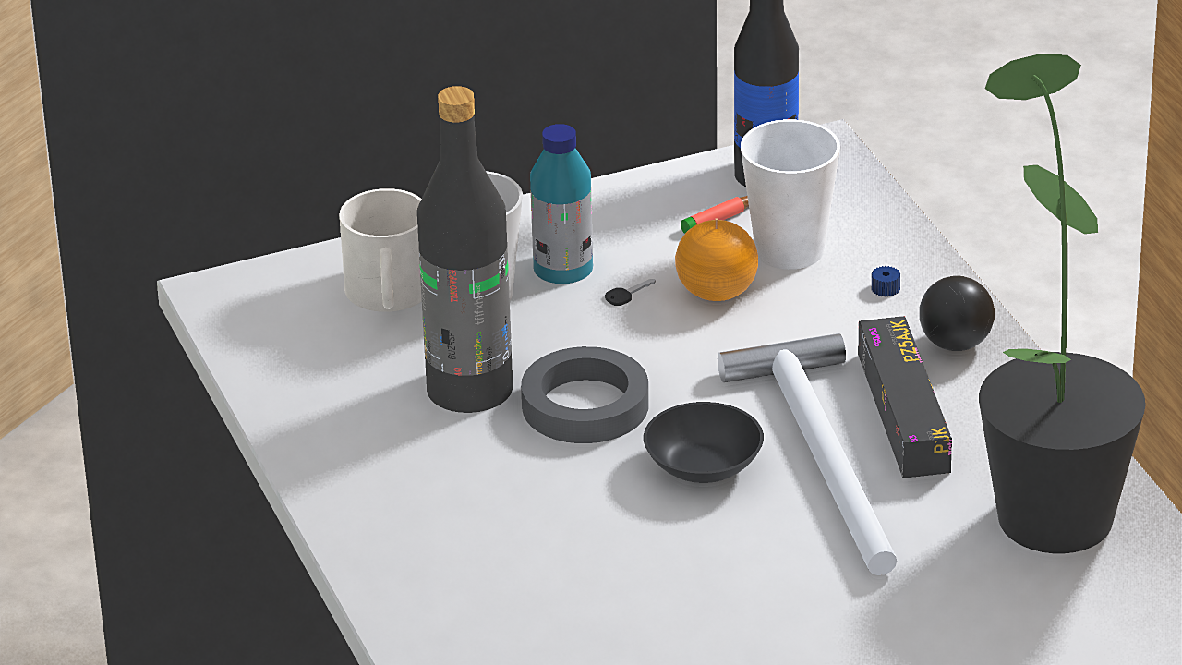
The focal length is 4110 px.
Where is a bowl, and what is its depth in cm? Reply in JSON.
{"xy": [703, 441], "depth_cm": 352.8}
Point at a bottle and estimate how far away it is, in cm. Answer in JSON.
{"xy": [561, 209], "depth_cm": 369.0}
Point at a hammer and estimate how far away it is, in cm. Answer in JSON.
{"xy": [816, 429], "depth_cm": 350.4}
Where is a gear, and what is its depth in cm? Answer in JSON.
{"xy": [886, 281], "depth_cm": 370.0}
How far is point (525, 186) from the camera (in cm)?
428.4
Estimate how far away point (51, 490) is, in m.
5.03
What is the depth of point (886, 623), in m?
3.33
